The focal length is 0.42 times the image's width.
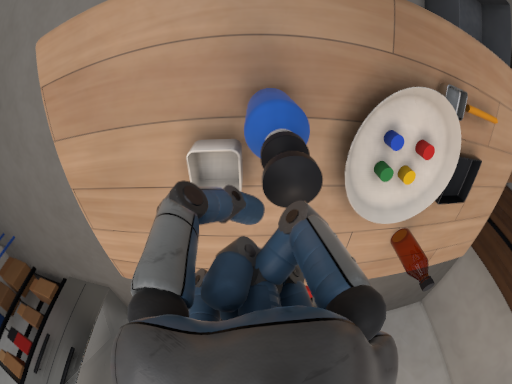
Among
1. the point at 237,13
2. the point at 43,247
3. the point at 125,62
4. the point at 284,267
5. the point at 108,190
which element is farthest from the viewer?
the point at 43,247

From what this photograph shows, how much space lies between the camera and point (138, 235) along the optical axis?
0.44 metres

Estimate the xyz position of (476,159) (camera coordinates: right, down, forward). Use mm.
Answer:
(488, -72, 289)

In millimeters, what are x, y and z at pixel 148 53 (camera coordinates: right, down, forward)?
(-155, -200, 237)

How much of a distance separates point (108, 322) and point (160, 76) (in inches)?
116.66

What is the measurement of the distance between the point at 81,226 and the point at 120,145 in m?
1.84

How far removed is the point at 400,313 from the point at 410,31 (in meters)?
3.75

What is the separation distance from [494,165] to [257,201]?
708 mm

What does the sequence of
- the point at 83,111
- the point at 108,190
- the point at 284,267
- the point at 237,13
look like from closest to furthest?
1. the point at 284,267
2. the point at 237,13
3. the point at 83,111
4. the point at 108,190

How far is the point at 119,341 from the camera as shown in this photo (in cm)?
3.1

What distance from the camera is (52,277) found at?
2236 millimetres

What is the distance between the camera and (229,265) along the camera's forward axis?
6.8 cm

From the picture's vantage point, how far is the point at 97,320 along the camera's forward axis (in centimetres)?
169.1

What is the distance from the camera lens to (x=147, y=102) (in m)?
0.28

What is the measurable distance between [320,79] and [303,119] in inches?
5.15

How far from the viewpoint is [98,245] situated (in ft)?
5.32

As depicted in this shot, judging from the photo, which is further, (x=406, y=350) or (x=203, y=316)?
(x=406, y=350)

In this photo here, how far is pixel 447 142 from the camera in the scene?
28.4 centimetres

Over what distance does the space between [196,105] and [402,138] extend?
0.32 metres

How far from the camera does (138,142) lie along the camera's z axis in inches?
12.40

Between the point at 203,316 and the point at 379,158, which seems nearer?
the point at 203,316

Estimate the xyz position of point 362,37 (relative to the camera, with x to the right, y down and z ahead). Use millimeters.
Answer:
(153, -221, 224)
